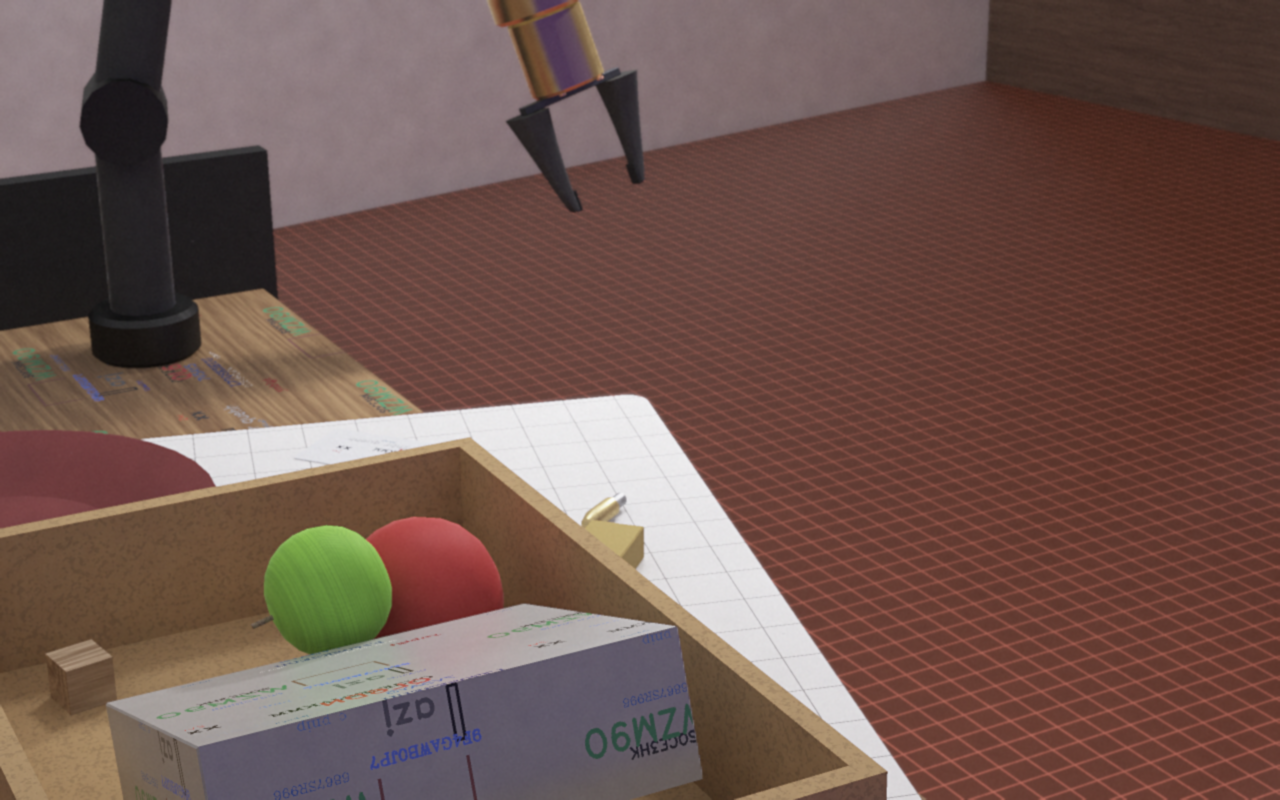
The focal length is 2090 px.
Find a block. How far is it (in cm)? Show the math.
Position in the image: (81, 677)
Opposite edges: (50, 687), (113, 667)
Size in pixels = √((113 - 50)² + (687 - 667)²) = 66 px
Physical size ≈ 3.2 cm
Distance = focal length · physical size / size in pixels = 2090 · 3.2 / 66 = 101.3 cm
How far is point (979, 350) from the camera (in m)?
3.38
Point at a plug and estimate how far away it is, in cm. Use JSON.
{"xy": [604, 509], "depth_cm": 120.4}
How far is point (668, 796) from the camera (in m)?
0.93
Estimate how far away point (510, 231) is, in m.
4.06
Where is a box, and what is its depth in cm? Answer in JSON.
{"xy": [428, 718], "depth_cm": 78.8}
